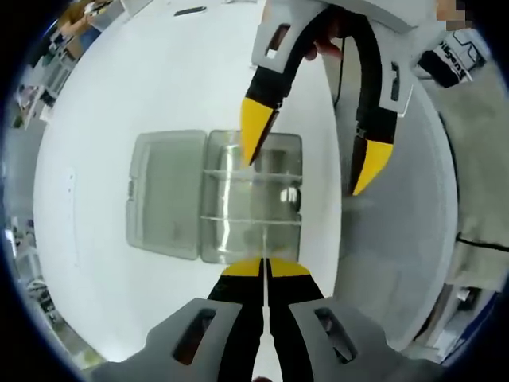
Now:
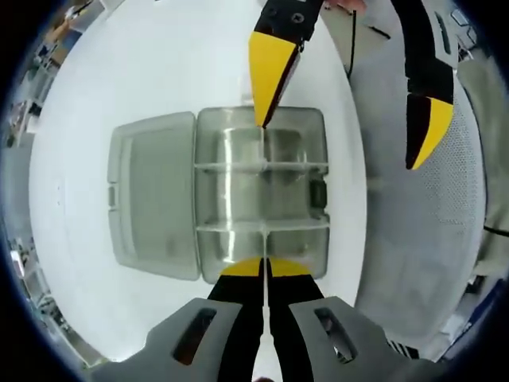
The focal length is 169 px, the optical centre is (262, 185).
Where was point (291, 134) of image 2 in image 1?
[279, 152]
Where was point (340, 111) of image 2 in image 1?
[322, 136]
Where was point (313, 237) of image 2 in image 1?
[290, 233]
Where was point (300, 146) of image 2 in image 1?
[285, 162]
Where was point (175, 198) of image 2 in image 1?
[185, 195]
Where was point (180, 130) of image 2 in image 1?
[193, 143]
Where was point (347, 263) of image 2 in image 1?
[323, 262]
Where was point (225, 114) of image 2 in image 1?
[229, 135]
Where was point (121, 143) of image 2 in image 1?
[143, 147]
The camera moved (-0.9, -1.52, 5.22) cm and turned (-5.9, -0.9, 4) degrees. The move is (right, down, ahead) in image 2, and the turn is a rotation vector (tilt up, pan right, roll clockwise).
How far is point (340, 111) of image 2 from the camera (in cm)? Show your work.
In image 1: (322, 136)
Lens distortion: too large to triangulate
Depth by eye ≈ 19.4 cm
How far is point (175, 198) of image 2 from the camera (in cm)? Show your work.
In image 1: (185, 195)
Lens distortion: too large to triangulate
Depth by eye ≈ 15.8 cm
